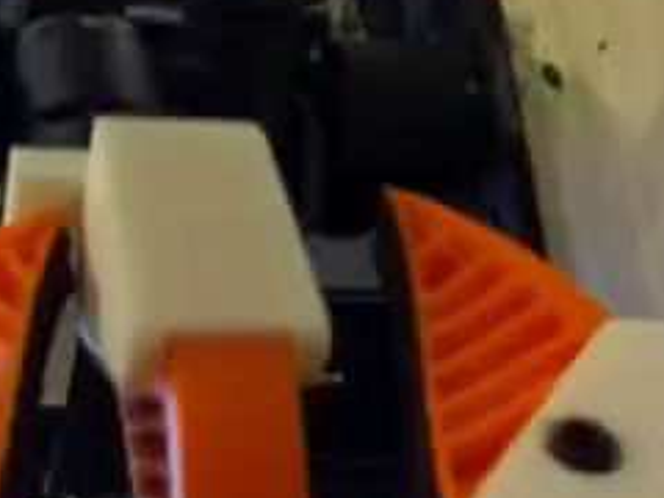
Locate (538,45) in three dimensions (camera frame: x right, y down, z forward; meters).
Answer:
(0.077, -0.077, 0.393)

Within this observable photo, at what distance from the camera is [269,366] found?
0.479 feet

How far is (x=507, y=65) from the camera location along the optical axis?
412mm

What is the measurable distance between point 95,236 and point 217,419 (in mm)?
43

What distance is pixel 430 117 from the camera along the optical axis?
40.1 cm

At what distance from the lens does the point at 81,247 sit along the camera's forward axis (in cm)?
17.0

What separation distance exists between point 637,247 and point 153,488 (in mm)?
219

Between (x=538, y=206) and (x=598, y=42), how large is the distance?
6.6 cm

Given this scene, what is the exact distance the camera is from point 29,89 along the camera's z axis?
0.282 m

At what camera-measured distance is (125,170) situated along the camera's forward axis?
16.6 cm

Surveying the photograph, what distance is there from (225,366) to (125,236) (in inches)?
1.09

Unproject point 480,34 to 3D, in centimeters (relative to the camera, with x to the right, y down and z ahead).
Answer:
(5.9, -8.8, 42.1)

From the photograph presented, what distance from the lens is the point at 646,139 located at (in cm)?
32.7

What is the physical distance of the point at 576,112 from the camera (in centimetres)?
36.6

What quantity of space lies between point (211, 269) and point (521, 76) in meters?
0.276

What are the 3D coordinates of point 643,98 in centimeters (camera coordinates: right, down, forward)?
(9.5, -4.8, 33.0)

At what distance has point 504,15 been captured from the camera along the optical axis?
0.419m
